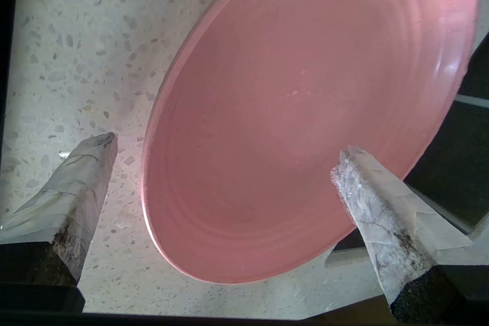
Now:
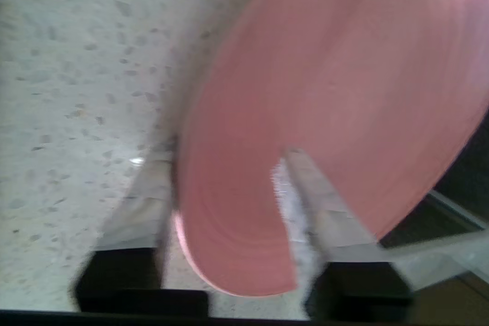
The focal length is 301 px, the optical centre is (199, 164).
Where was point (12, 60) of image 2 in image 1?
[37, 61]
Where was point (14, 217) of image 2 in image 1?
[30, 195]
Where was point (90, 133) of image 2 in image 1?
[97, 125]
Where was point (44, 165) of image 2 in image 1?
[57, 151]
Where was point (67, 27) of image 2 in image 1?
[82, 36]
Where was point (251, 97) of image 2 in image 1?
[238, 99]
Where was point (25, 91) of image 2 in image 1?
[45, 88]
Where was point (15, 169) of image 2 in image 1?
[33, 153]
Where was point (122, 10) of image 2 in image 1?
[129, 23]
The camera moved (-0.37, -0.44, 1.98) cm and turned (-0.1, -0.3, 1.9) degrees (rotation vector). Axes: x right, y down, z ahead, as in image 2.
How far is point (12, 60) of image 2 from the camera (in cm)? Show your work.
Match in image 1: (37, 61)
Lens distortion: small
With the camera's turn undone = (37, 61) rotated by (0.1, 0.3, -1.9) degrees = (36, 66)
Disparity in x = 36 - 12 = 24 px
Pixels from centre = 36 - 199 = -163 px
Depth = (focal length × move right - pixels from centre × move ahead) / disparity = (301 × (-0.37) - (-163) × 1.98) / 24 = (-111.37 - (-322.74)) / 24 = 211.37 / 24 = 8.8 cm
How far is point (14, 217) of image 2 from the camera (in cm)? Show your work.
Match in image 1: (30, 195)
Lens distortion: small
With the camera's turn undone = (30, 195) rotated by (0.1, 0.3, -1.9) degrees = (33, 200)
Disparity in x = 33 - 14 = 19 px
Pixels from centre = 33 - 199 = -166 px
Depth = (focal length × move right - pixels from centre × move ahead) / disparity = (301 × (-0.37) - (-166) × 1.98) / 19 = (-111.37 - (-328.68)) / 19 = 217.31 / 19 = 11.4 cm
